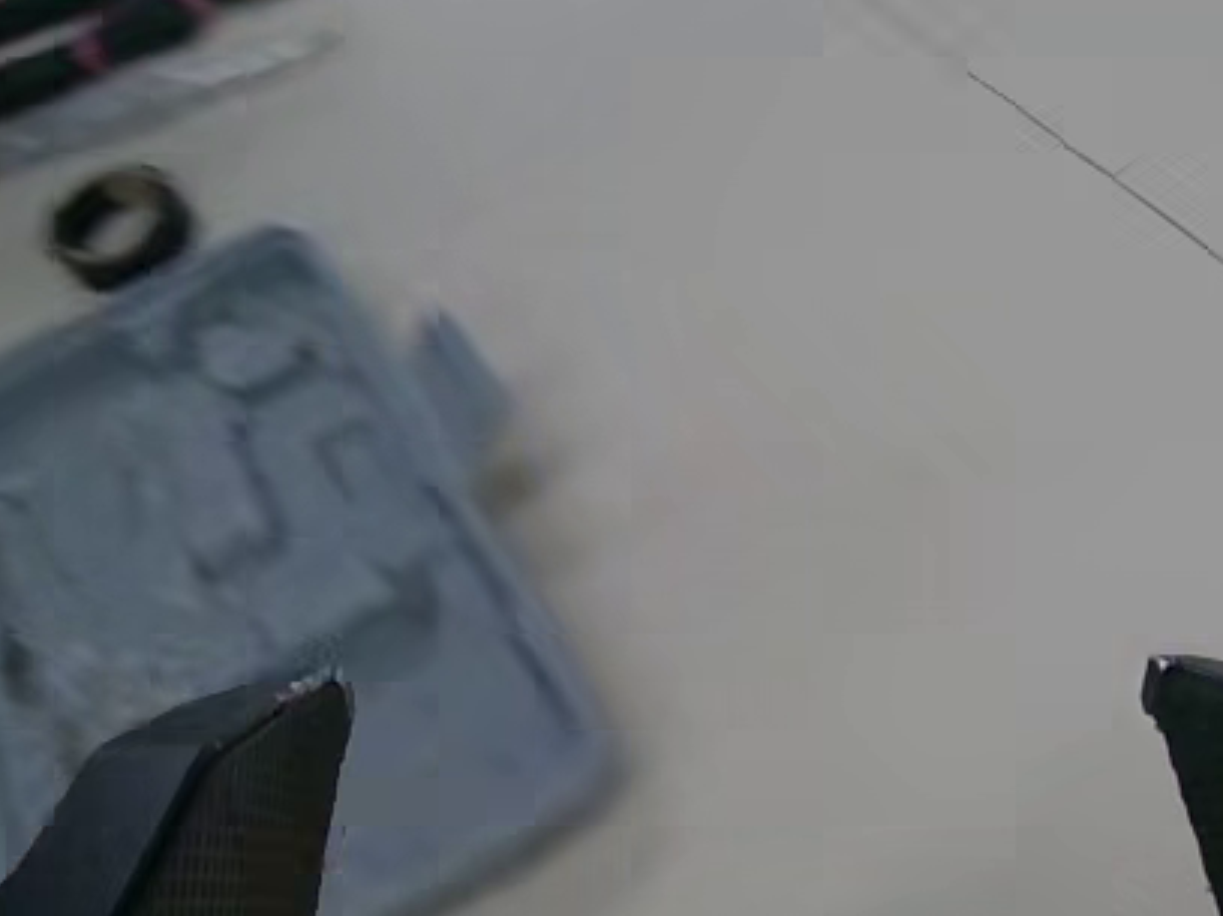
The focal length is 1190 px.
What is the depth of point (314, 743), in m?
0.093
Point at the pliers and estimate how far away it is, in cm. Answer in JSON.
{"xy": [154, 1], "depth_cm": 42.5}
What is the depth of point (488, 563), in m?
0.272
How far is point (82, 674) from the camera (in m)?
0.279
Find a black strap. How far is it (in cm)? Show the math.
Position in the image: (127, 193)
Endpoints: (58, 259), (178, 196)
Apparent size = √((178 − 58)² + (259 − 196)²) = 136 px
Physical size ≈ 4.2 cm
Distance from the camera = focal length × physical size ÷ apparent size = 1190 × 4.2 ÷ 136 = 36.8 cm
